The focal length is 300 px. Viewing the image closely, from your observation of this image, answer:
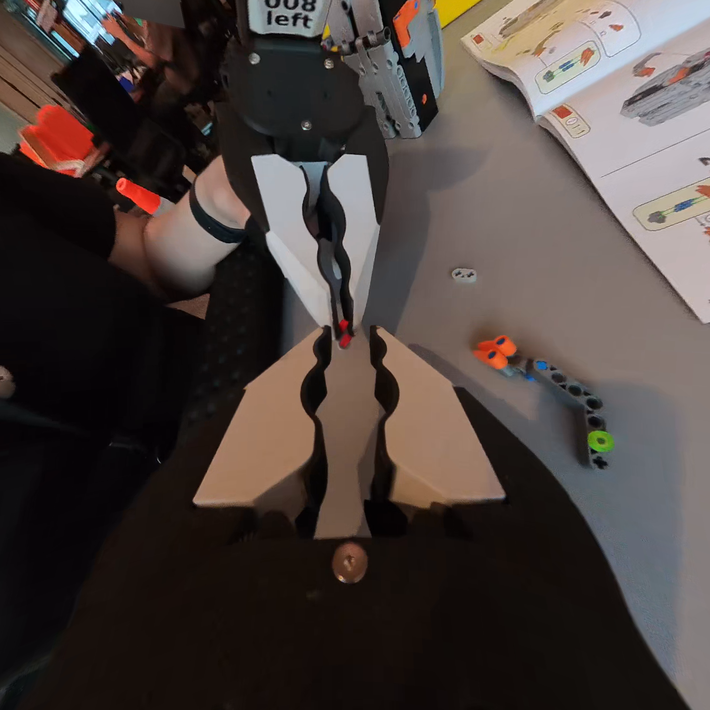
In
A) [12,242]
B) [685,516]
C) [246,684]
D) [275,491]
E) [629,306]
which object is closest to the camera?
[246,684]

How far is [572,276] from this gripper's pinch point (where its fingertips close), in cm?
12.3

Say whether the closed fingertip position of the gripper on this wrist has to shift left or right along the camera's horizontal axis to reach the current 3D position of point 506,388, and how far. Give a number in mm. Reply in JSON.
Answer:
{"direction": "right", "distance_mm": 80}

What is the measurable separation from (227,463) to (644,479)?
153 millimetres

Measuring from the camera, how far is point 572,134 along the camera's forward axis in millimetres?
185

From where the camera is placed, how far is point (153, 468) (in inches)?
9.65

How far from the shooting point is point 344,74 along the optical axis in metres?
0.169

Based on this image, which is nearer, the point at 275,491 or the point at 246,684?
the point at 246,684

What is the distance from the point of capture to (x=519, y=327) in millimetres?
164

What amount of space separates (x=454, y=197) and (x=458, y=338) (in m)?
0.121

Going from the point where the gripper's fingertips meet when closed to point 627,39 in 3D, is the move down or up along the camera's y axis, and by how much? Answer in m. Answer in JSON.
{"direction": "up", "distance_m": 0.189}

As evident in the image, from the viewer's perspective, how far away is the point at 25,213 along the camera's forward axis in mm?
258

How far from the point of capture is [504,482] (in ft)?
0.219

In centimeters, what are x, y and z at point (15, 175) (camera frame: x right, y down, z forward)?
(-30.5, -16.2, 26.8)

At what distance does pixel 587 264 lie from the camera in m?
0.159

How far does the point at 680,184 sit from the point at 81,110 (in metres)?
2.515

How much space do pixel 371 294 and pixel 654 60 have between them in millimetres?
217

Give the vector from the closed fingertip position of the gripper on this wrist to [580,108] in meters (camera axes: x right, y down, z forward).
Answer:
(0.145, -0.144, 0.036)

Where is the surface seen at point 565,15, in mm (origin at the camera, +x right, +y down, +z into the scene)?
(160, -258, 227)

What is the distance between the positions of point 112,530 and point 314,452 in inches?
9.73

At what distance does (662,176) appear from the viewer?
0.155 meters

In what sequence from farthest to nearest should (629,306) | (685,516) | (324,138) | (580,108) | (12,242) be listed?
(12,242) → (580,108) → (324,138) → (629,306) → (685,516)

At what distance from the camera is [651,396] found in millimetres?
125

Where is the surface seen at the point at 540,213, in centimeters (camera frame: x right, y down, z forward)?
(11.5, -8.8, 18.5)

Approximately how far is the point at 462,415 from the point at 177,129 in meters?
3.527

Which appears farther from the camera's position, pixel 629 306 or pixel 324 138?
pixel 324 138

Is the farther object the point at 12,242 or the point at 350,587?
the point at 12,242
